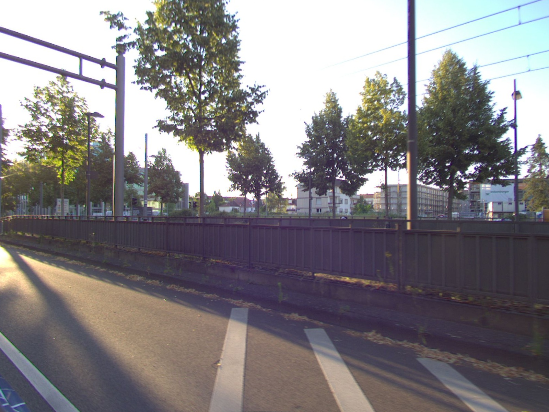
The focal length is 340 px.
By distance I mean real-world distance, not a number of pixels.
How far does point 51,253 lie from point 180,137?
700 cm

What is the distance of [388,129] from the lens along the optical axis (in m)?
15.5

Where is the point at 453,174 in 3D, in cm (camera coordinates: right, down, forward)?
(1325, -229, 2587)

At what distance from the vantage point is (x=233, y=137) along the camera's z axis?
796 cm

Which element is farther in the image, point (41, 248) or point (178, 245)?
point (41, 248)

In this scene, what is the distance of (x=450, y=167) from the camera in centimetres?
2541

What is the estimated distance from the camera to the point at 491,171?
966 inches

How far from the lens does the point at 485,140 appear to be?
2264 cm

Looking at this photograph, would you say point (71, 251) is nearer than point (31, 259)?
No

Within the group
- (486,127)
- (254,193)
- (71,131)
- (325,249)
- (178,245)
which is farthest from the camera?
(254,193)

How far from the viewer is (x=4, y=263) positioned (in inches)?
395

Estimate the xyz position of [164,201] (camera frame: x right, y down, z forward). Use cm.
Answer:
(-1596, -62, 4925)

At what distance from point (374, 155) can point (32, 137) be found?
1483 centimetres

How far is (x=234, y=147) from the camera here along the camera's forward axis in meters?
7.81

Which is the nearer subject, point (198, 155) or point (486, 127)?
point (198, 155)

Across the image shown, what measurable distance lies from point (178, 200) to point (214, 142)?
4684 centimetres

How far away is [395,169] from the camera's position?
1728cm

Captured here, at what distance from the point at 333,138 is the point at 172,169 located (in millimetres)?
30949

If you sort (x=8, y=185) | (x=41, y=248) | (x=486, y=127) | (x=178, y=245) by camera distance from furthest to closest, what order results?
1. (x=8, y=185)
2. (x=486, y=127)
3. (x=41, y=248)
4. (x=178, y=245)

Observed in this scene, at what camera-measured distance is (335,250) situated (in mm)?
5361

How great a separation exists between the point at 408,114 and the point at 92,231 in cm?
1026

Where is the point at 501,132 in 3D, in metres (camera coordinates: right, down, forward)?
(16.05, -5.04, 24.83)

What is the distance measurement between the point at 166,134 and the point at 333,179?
24.3 metres
